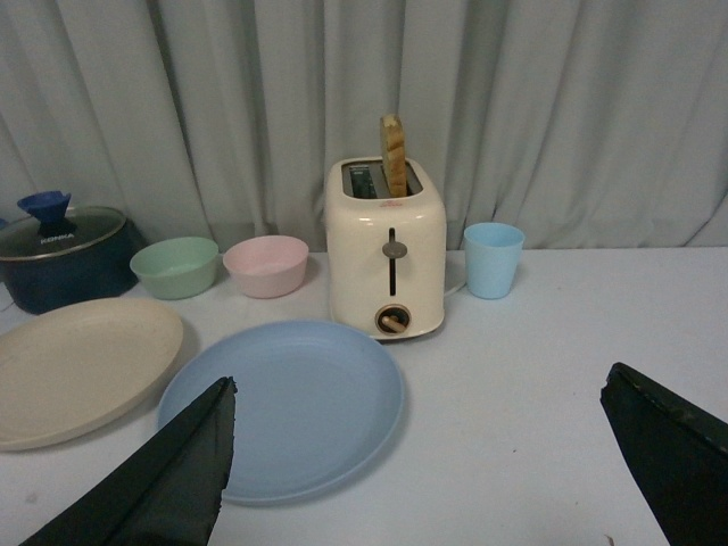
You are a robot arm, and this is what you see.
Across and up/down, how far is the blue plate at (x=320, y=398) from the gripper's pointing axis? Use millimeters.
left: 53 mm / down: 257 mm
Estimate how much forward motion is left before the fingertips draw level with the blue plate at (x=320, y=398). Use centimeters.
25.2 cm
